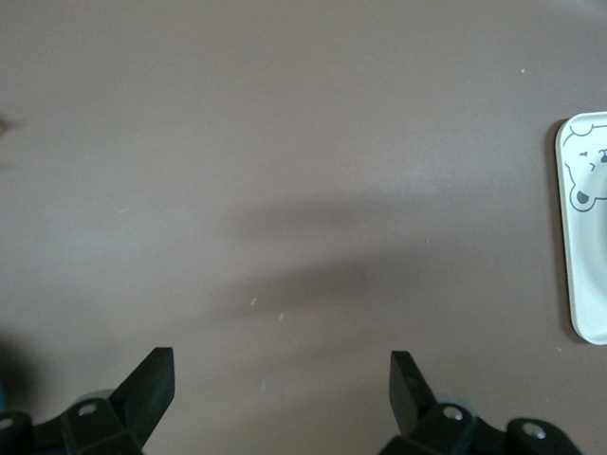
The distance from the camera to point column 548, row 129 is 42.0 centimeters.
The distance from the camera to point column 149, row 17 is 34.4 centimeters.
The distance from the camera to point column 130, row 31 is 34.1 centimeters.
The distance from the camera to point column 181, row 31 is 34.9 centimeters.
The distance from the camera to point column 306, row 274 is 37.4 centimeters.
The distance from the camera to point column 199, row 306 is 35.6 centimeters.
